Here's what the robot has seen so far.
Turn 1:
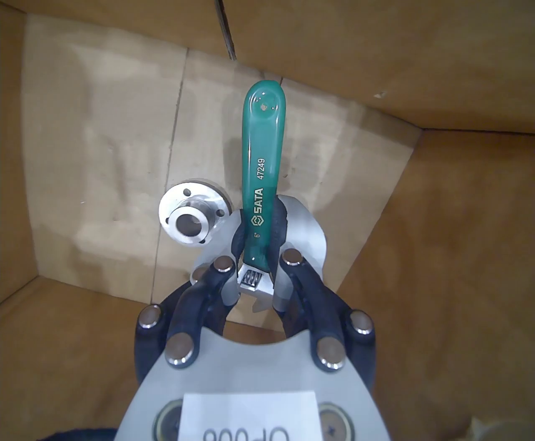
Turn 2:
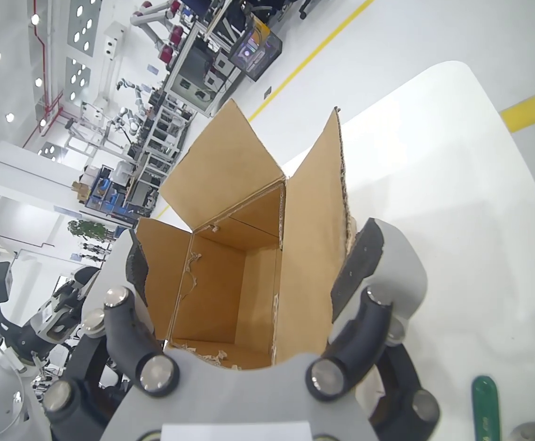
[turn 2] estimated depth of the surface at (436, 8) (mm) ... 1100
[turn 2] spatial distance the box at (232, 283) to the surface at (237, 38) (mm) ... 3019
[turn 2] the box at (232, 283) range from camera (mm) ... 542
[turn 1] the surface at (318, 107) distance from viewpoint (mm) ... 136
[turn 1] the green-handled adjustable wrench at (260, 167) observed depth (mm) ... 111
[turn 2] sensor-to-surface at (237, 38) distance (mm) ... 2511
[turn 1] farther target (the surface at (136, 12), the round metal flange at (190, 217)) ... round metal flange at (190, 217)
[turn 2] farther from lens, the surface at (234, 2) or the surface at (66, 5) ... surface at (66, 5)
